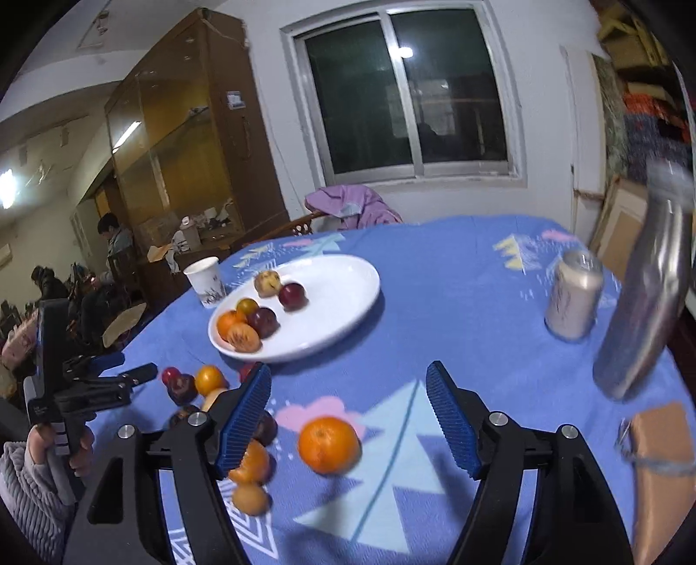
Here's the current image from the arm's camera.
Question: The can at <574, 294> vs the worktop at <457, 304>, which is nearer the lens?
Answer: The nearer one is the can.

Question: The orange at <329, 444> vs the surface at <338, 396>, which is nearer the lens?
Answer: The nearer one is the orange at <329, 444>.

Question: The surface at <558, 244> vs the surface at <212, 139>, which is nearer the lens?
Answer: The nearer one is the surface at <558, 244>.

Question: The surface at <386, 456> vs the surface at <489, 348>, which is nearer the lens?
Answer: The nearer one is the surface at <386, 456>.

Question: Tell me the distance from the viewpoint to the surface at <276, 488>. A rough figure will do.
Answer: 0.17 m, roughly.

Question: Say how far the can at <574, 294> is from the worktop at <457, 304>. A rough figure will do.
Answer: That's roughly 0.16 m.

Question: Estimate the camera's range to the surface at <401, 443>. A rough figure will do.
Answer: 0.20 m from the camera.

